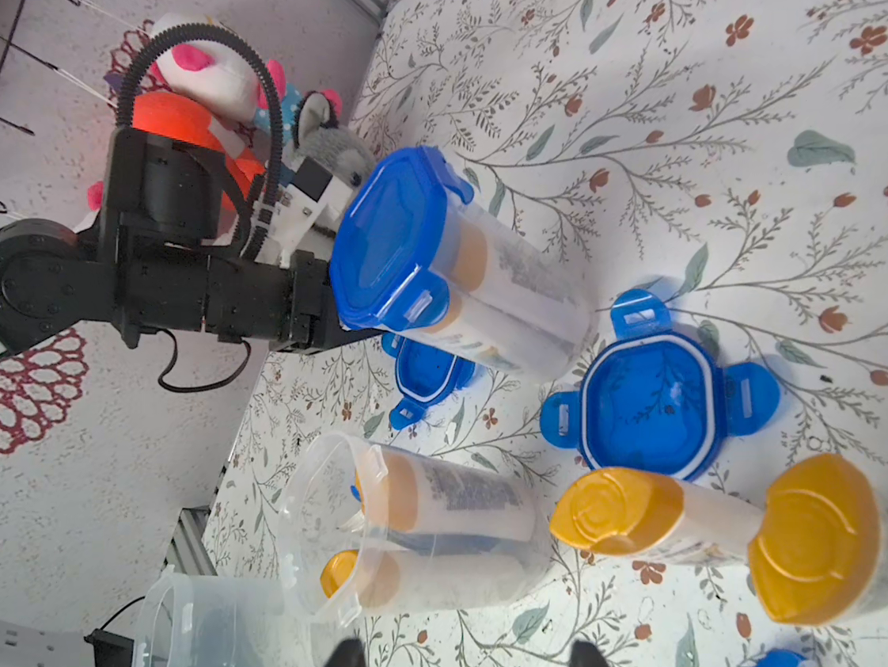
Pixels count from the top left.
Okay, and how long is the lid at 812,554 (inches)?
1.6 inches
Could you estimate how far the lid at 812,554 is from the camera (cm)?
12.9 centimeters
